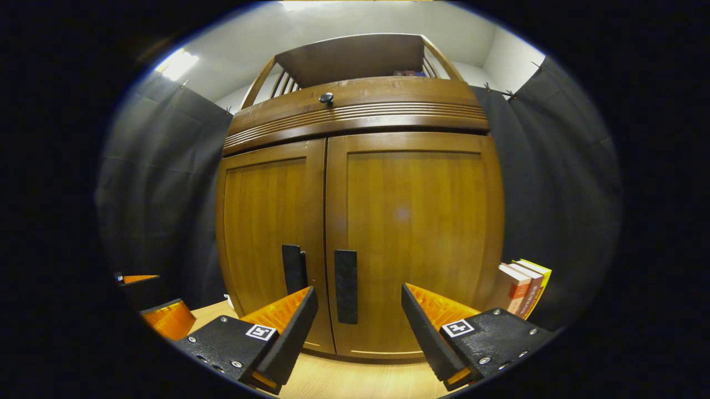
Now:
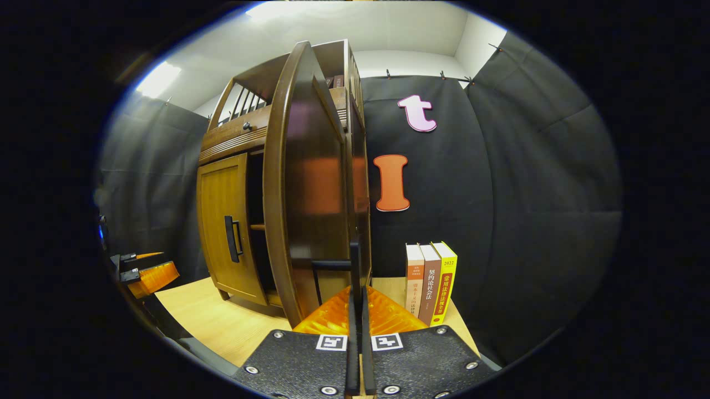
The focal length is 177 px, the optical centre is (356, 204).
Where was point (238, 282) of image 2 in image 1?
hidden
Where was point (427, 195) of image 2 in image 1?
hidden
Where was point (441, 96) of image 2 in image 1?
[491, 108]
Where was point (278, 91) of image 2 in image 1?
moved
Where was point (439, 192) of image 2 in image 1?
hidden
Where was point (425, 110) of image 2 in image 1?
hidden
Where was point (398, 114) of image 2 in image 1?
hidden
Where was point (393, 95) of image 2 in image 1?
hidden
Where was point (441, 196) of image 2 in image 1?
hidden
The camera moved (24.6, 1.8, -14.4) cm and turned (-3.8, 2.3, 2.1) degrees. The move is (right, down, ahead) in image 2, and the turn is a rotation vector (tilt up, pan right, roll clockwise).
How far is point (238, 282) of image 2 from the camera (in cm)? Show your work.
Match in image 1: hidden, so can't triangulate
Estimated depth ≈ 44.1 cm
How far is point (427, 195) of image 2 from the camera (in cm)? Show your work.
Match in image 1: hidden, so can't triangulate
Estimated depth ≈ 85.7 cm
